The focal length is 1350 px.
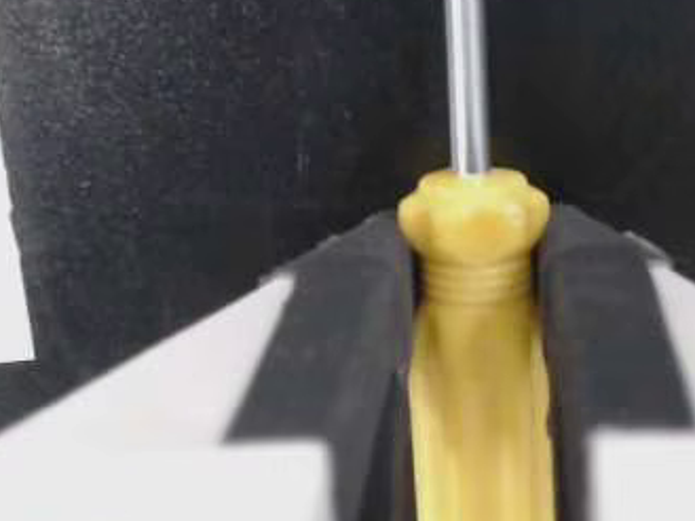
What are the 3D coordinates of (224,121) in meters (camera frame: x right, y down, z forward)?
(-0.015, -0.017, 0.163)

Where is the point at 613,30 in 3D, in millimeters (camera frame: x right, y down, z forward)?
(32, -28, 160)

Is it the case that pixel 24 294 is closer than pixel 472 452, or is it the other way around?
pixel 472 452

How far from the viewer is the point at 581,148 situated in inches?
6.44

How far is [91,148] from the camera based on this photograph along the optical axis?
0.164 meters

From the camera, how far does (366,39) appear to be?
16.0 centimetres

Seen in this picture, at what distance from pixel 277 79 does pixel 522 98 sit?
30mm

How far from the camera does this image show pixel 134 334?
17.1 cm

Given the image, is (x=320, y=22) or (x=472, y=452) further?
(x=320, y=22)

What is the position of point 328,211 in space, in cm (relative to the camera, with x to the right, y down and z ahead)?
(-0.2, -0.6, 16.6)

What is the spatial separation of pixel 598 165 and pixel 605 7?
0.76 inches

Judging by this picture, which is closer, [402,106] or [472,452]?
[472,452]

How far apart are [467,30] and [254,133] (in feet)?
0.123

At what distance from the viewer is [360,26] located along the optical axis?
160mm

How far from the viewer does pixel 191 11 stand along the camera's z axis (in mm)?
159

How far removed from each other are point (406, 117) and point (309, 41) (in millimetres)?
15

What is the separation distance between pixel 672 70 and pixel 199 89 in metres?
0.057

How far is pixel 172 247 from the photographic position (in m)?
0.168

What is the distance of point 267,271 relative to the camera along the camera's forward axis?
0.551ft

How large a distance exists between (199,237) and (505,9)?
0.152ft

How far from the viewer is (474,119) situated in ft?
0.440
